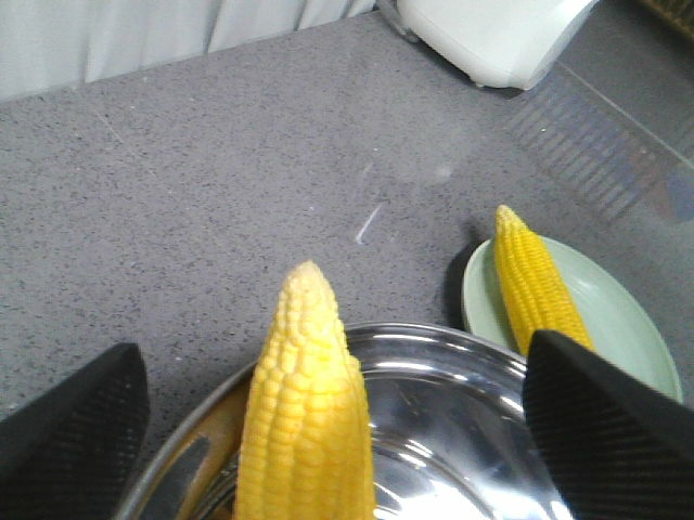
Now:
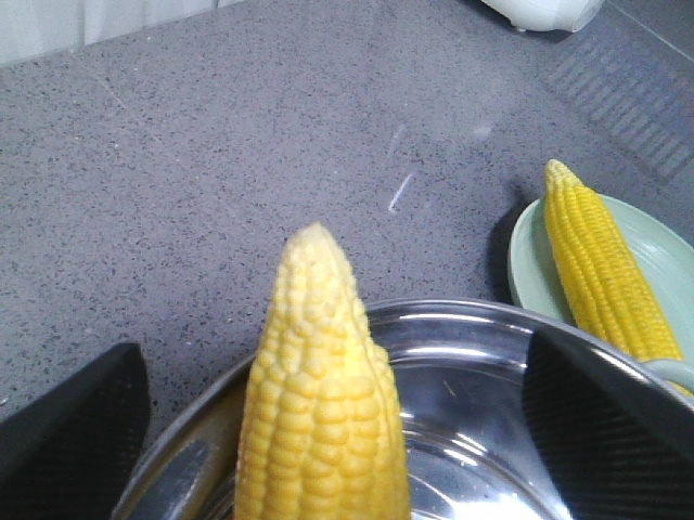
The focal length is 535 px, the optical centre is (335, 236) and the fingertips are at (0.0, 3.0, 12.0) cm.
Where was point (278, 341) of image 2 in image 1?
[278, 349]
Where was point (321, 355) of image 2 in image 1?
[311, 360]
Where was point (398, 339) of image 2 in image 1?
[366, 354]
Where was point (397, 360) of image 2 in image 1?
[364, 372]
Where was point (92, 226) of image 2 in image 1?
[92, 250]
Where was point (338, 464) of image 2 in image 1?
[322, 442]
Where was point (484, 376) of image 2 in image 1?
[435, 387]
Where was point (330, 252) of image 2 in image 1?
[319, 283]
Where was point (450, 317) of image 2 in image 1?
[409, 338]
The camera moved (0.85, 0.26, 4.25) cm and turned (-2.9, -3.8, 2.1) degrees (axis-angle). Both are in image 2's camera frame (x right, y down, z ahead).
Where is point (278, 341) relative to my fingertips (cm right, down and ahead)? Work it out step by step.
In image 1: (278, 349)
Lens distortion: small
With the camera's turn undone = (278, 349) rotated by (2.9, 3.8, -2.1) degrees = (318, 322)
Shift in x = 318 − 278 = 40 px
Pixels from centre = 318 − 335 = -17 px
Depth = (focal length × move right − pixels from centre × move ahead) ÷ shift = (535 × 0.85 − (-17) × 4.25) ÷ 40 = (454.75 − (-72.25)) ÷ 40 = 527 ÷ 40 = 13.2 cm
Right of the camera = (x − centre x) × depth ÷ focal length = (278 − 335) × 13.2 ÷ 535 = -1.4 cm
Down from the camera = (y − centre y) × depth ÷ focal length = (341 − 236) × 13.2 ÷ 535 = 2.6 cm
From the fingertips = (right, down, depth) − fingertips = (-1.4, 2.6, 13.2) − (0.0, 3.0, 12.0) = (-1.4, -0.4, 1.2) cm
Between the fingers? maybe
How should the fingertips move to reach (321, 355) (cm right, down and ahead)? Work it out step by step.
In image 1: (311, 360)
Lens distortion: small
With the camera's turn undone = (311, 360) rotated by (2.9, 3.8, -2.1) degrees = (351, 332)
Shift in x = 351 − 321 = 30 px
Pixels from centre = 351 − 335 = 16 px
Depth = (focal length × move right − pixels from centre × move ahead) ÷ shift = (535 × 0.85 − 16 × 4.25) ÷ 30 = (454.75 − 68) ÷ 30 = 386.75 ÷ 30 = 12.9 cm
Right of the camera = (x − centre x) × depth ÷ focal length = (321 − 335) × 12.9 ÷ 535 = -0.3 cm
Down from the camera = (y − centre y) × depth ÷ focal length = (355 − 236) × 12.9 ÷ 535 = 2.9 cm
From the fingertips = (right, down, depth) − fingertips = (-0.3, 2.9, 12.9) − (0.0, 3.0, 12.0) = (-0.3, -0.1, 0.9) cm
Between the fingers? maybe
